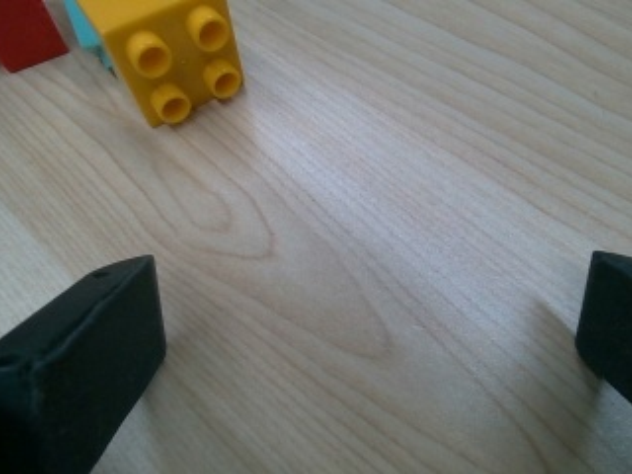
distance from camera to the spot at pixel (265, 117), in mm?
128 mm.
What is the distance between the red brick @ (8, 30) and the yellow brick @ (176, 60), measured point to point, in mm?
58 mm.
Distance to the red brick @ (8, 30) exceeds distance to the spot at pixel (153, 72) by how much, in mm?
22 mm.
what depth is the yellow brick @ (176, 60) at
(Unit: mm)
114 mm.
